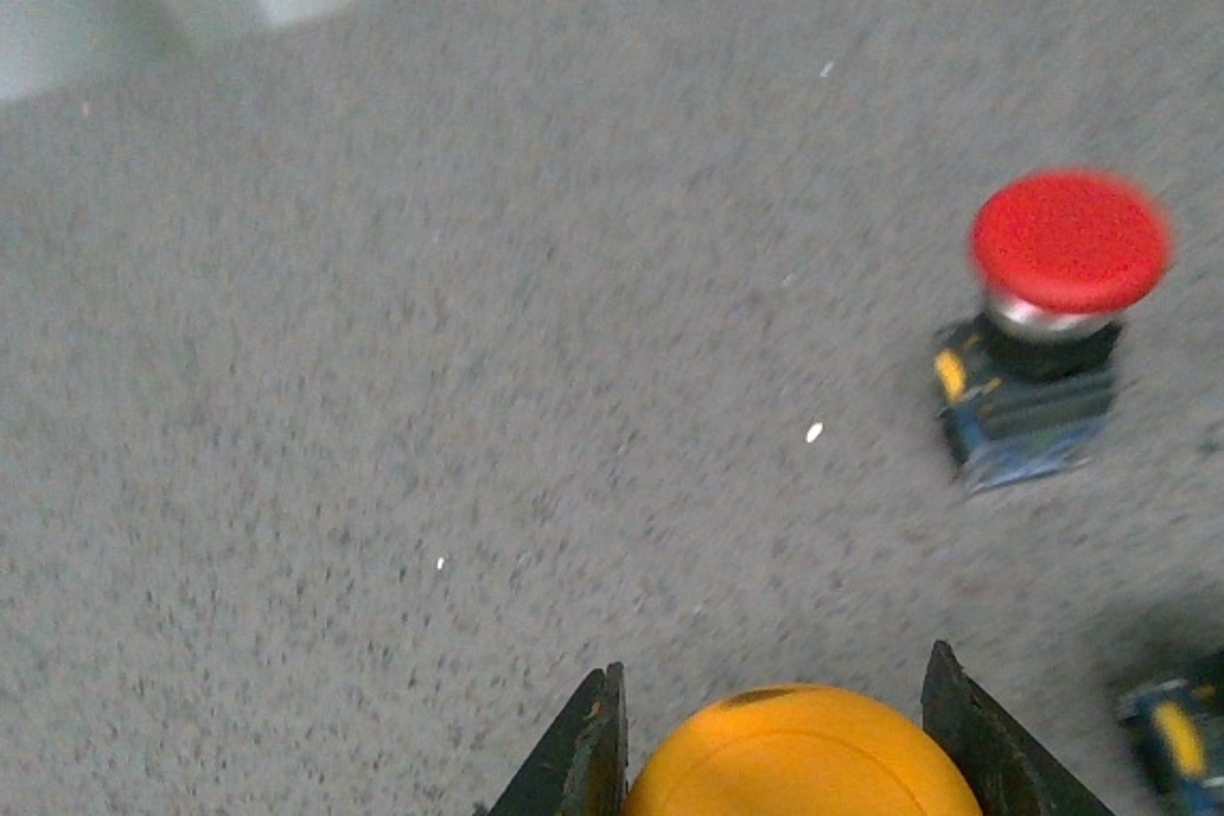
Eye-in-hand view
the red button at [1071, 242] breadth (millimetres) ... 37
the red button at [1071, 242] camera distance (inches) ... 6.6
